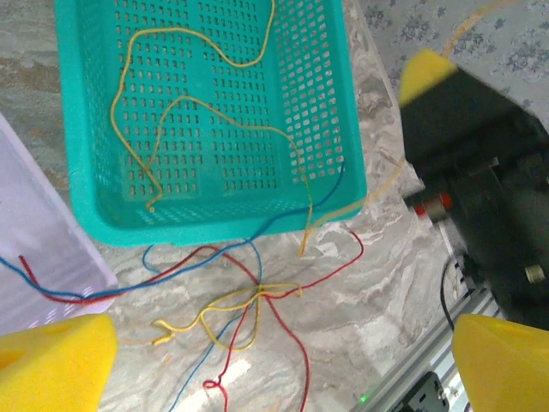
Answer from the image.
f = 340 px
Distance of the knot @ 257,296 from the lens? Around 38.8 centimetres.
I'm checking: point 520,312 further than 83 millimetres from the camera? Yep
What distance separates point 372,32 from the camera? Roughly 60.1 centimetres from the viewpoint.
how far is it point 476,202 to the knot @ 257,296 About 28.0 centimetres apart.
